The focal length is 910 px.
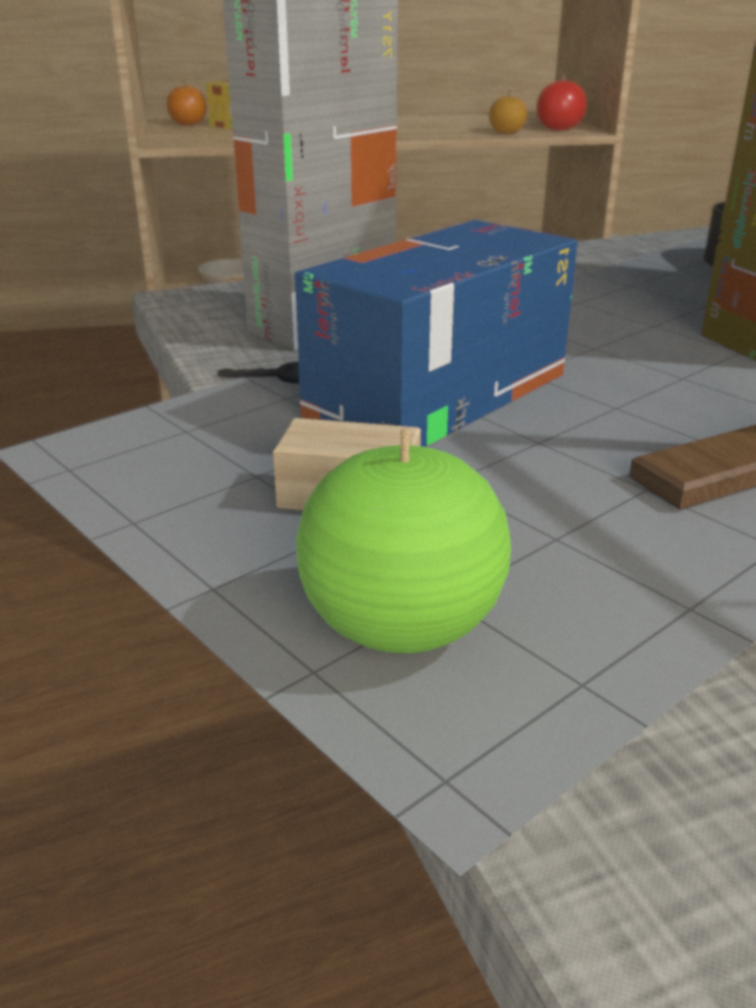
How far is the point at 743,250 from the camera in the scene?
0.486m

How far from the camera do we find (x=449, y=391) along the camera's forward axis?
405mm

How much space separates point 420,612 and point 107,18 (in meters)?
3.066

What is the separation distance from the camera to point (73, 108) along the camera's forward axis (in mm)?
2892

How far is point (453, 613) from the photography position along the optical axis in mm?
257

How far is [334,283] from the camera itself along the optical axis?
0.382 meters

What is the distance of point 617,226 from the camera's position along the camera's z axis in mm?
3388

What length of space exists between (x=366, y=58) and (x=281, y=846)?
112.8cm

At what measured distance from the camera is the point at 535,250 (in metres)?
0.425

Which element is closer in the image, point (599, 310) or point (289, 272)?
point (289, 272)

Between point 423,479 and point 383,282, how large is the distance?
0.151 metres

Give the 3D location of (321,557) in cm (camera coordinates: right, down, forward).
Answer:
(-1.6, 1.5, 25.9)

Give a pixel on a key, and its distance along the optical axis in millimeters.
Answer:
(281, 372), 473 millimeters

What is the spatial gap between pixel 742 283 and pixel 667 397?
0.092 m

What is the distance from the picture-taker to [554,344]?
46.0cm

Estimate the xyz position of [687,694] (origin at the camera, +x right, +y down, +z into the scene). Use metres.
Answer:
(0.091, 0.056, 0.268)

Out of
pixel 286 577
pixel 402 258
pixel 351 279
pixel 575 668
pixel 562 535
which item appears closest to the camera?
pixel 575 668

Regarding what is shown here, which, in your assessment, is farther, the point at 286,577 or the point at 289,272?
the point at 289,272
